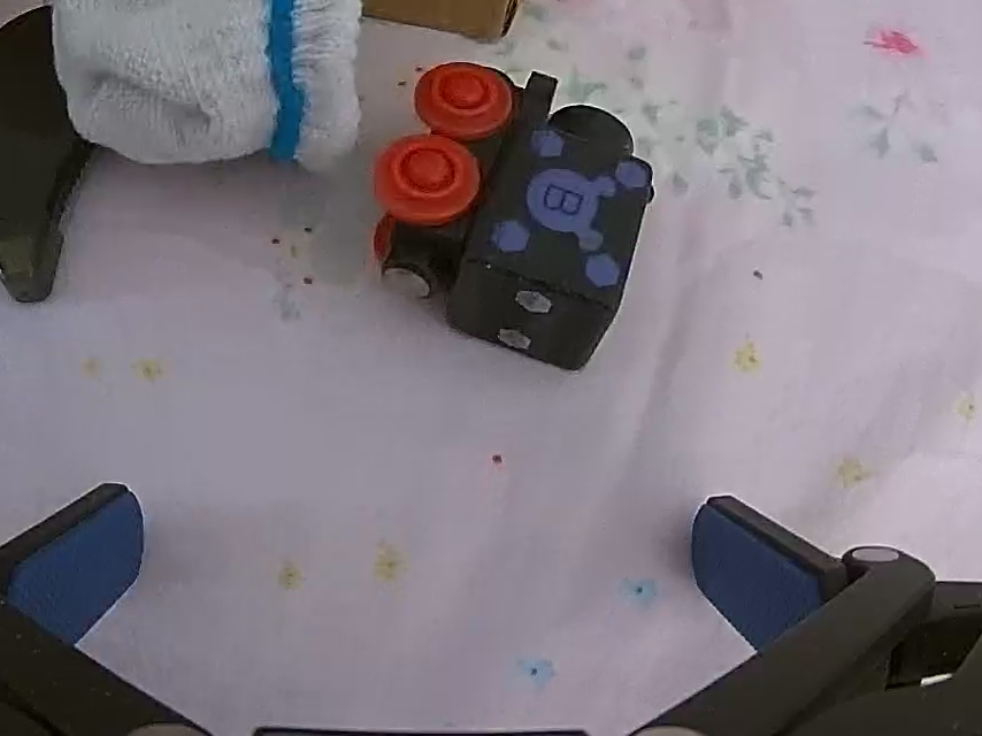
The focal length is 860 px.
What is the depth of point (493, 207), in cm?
15.2
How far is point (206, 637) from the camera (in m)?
0.139
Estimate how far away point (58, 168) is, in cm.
17.5
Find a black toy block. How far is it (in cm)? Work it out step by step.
Position in the image: (516, 211)
Opposite edges: (380, 158), (633, 250)
Span in the image = √((633 − 380)² + (250 − 158)²) = 269 px
Actual span ≈ 4.8 cm
Depth = focal length × actual span / span in the image = 860 × 4.8 / 269 = 15.3 cm
